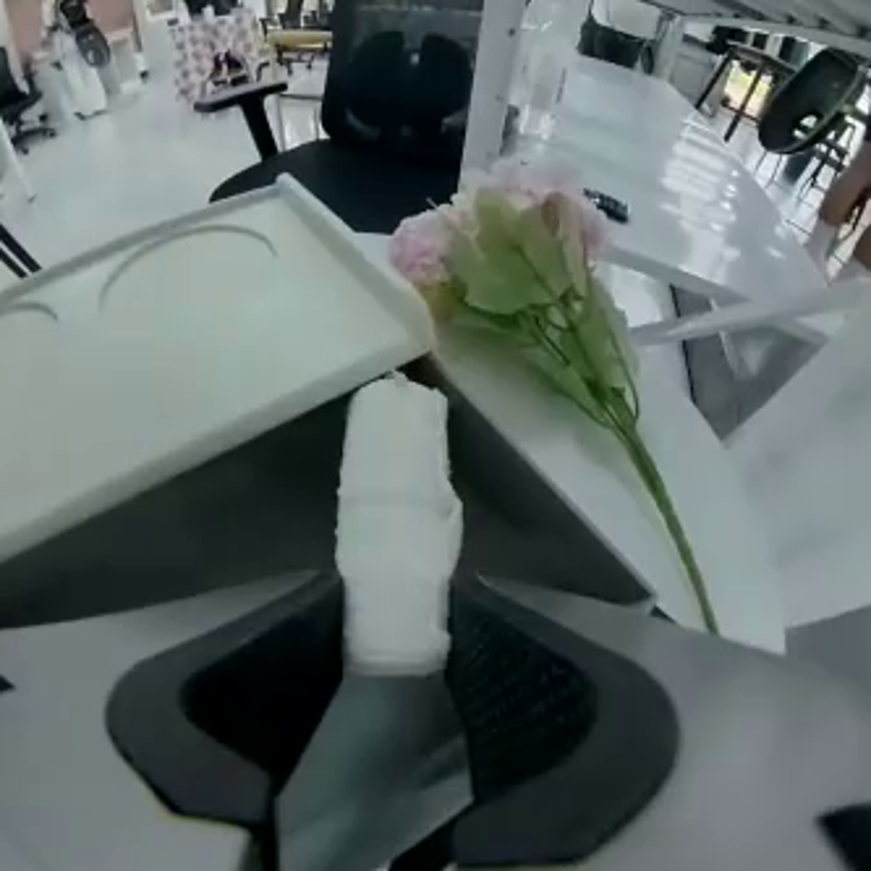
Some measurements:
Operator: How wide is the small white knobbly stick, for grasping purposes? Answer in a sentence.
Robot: For the small white knobbly stick, the width is 3.5 cm.
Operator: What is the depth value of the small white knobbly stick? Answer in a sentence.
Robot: The z-distance from the camera to the small white knobbly stick is 10.6 cm.
